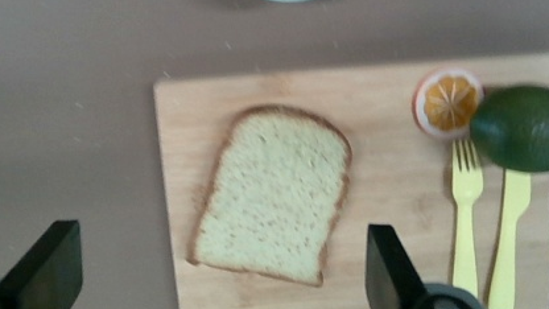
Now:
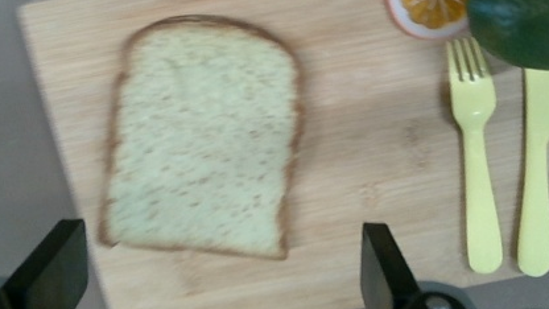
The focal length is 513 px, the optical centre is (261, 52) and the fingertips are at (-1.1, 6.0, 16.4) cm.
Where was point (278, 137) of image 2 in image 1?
[328, 198]
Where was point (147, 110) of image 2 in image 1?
[239, 169]
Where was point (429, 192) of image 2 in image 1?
[428, 247]
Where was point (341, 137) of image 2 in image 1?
[370, 201]
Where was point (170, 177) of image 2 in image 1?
[248, 218]
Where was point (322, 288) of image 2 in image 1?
out of view
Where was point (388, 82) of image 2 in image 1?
[408, 165]
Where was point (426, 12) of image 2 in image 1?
[441, 119]
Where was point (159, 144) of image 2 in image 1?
[243, 194]
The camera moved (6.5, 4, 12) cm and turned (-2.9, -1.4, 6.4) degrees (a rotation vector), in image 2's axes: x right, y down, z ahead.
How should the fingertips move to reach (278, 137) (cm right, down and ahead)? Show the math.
In image 1: (328, 198)
Lens distortion: small
Corrected for the turn = (328, 198) rotated by (2.9, 1.4, -6.4) degrees = (354, 162)
Disparity in x = 354 - 278 = 76 px
Pixels from centre = 354 - 261 = 93 px
Depth = (focal length * move right - pixels from centre * move ahead) / disparity = (513 * 6.5 - 93 * 12) / 76 = (3334.5 - 1116) / 76 = 2218.5 / 76 = 29.2 cm
Right of the camera = (x - centre x) * depth / focal length = (278 - 261) * 29.2 / 513 = 1.0 cm
Down from the camera = (y - centre y) * depth / focal length = (137 - 52) * 29.2 / 513 = 4.8 cm
From the fingertips = (right, down, depth) - fingertips = (1.0, 4.8, 29.2) - (-1.1, 6.0, 16.4) = (2.1, -1.2, 12.8) cm
Would closing now pinch that exact spot? no
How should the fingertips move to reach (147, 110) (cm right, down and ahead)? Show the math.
In image 1: (239, 169)
Lens distortion: small
Corrected for the turn = (239, 169) rotated by (2.9, 1.4, -6.4) degrees = (263, 143)
Disparity in x = 263 - 147 = 116 px
Pixels from centre = 263 - 261 = 2 px
Depth = (focal length * move right - pixels from centre * move ahead) / disparity = (513 * 6.5 - 2 * 12) / 116 = (3334.5 - 24) / 116 = 3310.5 / 116 = 28.5 cm
Right of the camera = (x - centre x) * depth / focal length = (147 - 261) * 28.5 / 513 = -6.3 cm
Down from the camera = (y - centre y) * depth / focal length = (110 - 52) * 28.5 / 513 = 3.2 cm
From the fingertips = (right, down, depth) - fingertips = (-6.3, 3.2, 28.5) - (-1.1, 6.0, 16.4) = (-5.2, -2.8, 12.1) cm
Would closing now pinch that exact spot? no
